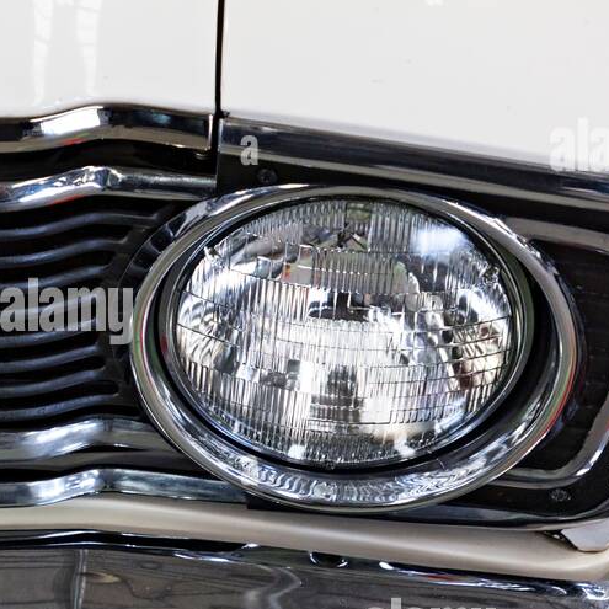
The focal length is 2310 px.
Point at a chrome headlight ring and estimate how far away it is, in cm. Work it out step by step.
Pixel: (356, 484)
Edge pixels: (132, 340), (567, 394)
Span in the image = sqrt((567 - 132)**2 + (394 - 340)**2) = 438 px
True span ~ 20.9 cm
Distance = focal length * true span / span in the image = 2310 * 20.9 / 438 = 110.2 cm
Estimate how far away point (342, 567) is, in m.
1.170
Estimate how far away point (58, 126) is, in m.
1.022
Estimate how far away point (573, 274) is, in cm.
104.5
